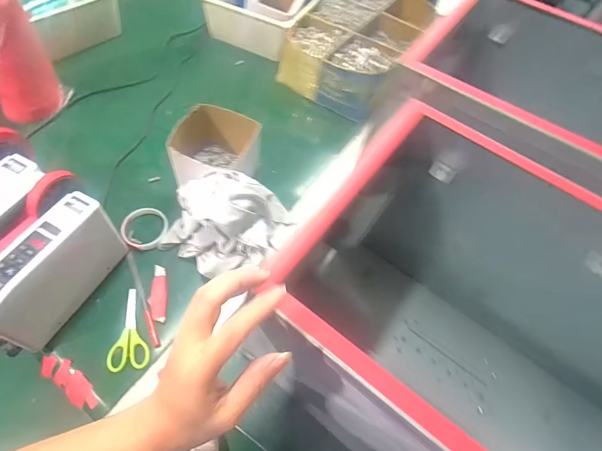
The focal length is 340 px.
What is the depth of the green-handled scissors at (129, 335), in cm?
54.4
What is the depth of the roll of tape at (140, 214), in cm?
62.3
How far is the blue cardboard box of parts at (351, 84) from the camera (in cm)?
80.7
